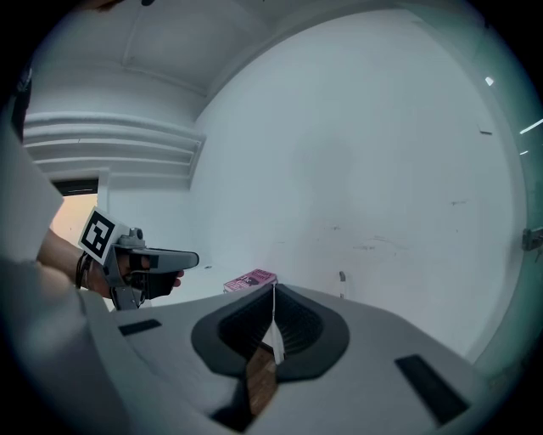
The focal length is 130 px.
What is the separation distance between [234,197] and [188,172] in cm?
111.6

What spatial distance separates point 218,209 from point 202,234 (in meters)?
0.47

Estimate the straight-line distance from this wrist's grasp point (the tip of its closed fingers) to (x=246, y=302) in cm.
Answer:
3.5

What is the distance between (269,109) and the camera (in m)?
0.64

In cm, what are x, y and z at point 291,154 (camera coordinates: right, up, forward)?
(9.3, 32.3, 58.8)

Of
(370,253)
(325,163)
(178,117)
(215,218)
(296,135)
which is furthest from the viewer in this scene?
(178,117)

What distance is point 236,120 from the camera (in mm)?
827

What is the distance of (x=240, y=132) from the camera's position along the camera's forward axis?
80.2cm

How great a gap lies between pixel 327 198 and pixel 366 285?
403mm

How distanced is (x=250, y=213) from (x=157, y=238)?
1.26m

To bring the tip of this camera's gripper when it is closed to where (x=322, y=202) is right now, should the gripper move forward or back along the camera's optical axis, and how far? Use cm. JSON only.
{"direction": "forward", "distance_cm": 41.6}

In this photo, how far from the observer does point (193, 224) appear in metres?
1.44

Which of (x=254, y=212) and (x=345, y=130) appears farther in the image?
(x=254, y=212)

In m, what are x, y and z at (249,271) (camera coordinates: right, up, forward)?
(-0.165, -0.362, 0.851)

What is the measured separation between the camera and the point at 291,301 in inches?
3.09

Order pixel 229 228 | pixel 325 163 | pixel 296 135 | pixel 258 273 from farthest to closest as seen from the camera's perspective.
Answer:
pixel 229 228
pixel 258 273
pixel 296 135
pixel 325 163

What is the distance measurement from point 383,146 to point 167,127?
5.126ft

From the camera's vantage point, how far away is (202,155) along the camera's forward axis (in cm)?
119.3

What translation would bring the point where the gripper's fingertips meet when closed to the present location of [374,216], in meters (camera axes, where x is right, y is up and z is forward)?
(0.387, 0.066, 0.298)

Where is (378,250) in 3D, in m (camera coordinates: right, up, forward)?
(0.404, -0.116, 0.399)

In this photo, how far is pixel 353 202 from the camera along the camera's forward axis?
449 millimetres

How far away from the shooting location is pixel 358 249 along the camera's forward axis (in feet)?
1.46

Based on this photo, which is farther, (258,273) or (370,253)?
(258,273)

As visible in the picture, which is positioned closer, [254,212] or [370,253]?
[370,253]

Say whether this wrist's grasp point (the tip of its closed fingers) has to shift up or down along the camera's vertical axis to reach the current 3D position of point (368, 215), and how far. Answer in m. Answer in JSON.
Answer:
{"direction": "up", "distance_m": 0.069}

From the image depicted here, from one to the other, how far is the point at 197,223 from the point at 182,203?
0.37 meters

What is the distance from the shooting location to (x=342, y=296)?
48.7 centimetres
